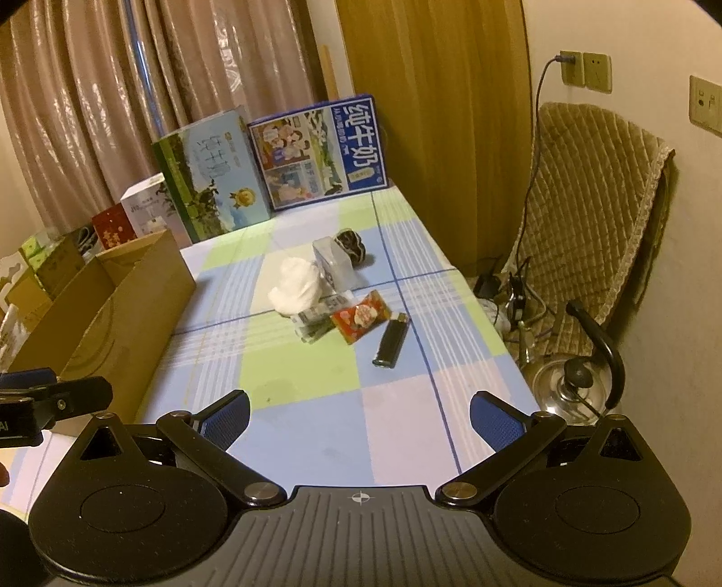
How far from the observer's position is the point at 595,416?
0.39 meters

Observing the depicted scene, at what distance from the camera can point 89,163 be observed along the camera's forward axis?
1184 millimetres

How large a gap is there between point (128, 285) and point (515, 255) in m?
0.97

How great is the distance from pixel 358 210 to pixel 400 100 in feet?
1.06

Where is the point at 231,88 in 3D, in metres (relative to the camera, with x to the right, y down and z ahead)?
(-0.578, -1.009, 1.197)

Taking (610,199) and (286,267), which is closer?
(286,267)

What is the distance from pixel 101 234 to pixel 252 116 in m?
0.97

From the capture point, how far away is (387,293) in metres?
0.46

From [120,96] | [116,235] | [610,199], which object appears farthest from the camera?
[120,96]

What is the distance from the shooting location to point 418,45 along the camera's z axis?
61.2 centimetres

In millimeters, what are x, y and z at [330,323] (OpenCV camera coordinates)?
(-38, 13, 425)

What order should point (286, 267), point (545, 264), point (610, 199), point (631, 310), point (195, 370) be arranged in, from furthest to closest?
point (545, 264), point (631, 310), point (610, 199), point (286, 267), point (195, 370)

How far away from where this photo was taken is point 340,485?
27.0 centimetres

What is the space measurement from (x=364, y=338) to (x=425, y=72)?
0.68 metres

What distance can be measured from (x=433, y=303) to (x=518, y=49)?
792mm

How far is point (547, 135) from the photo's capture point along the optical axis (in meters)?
0.65

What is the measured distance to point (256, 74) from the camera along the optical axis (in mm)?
1206

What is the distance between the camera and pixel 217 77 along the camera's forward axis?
1165 mm

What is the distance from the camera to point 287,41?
3.684ft

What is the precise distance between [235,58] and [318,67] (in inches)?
15.06

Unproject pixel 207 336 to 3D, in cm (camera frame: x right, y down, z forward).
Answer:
(-22.8, 3.4, 46.7)

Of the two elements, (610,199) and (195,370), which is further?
(610,199)
